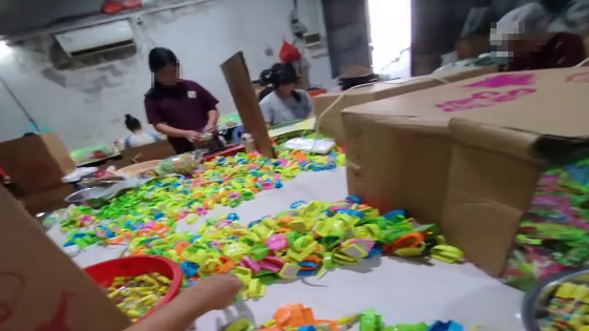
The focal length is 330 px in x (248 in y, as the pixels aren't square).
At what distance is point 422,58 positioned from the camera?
607.6cm

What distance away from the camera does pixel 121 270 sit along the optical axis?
676 mm

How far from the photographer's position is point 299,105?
267.3cm

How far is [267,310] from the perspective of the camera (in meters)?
0.57

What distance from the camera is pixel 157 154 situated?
12.362 ft

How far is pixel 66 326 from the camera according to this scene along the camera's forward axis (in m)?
0.32

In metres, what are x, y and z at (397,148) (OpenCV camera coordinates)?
(0.203, -0.037, 0.733)

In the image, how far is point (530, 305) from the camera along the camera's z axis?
40.4cm

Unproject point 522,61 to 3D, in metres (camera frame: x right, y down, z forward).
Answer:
(1.139, -0.637, 2.118)

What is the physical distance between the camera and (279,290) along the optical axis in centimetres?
62.9

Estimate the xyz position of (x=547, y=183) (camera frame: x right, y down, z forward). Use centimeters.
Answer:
(46.5, 5.5, 68.5)

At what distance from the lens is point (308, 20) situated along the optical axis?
16.435 ft

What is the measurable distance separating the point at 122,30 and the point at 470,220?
15.982ft
